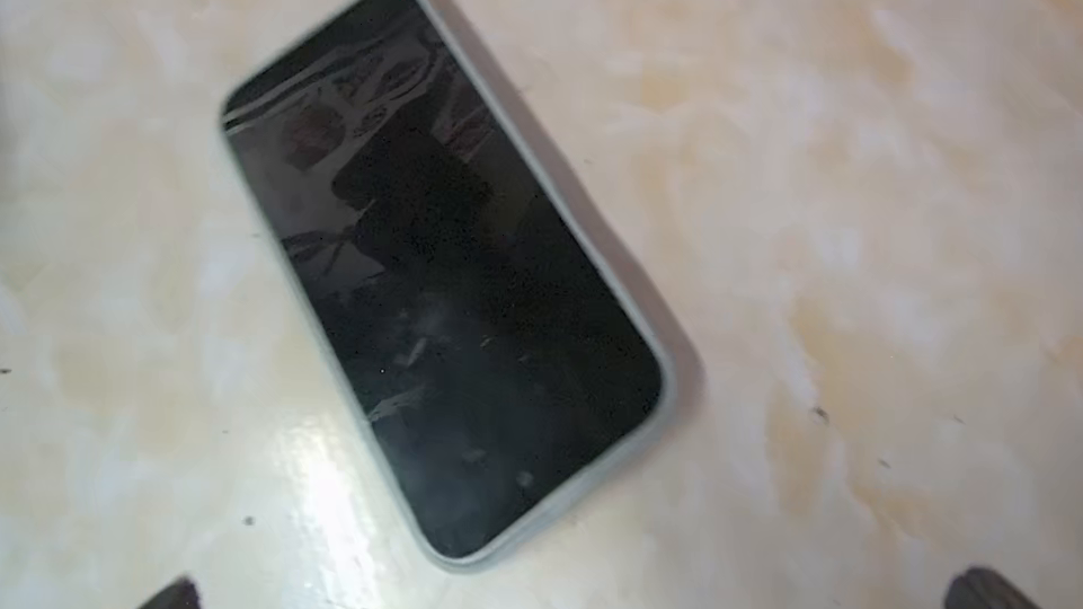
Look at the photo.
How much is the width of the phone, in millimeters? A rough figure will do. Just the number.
73

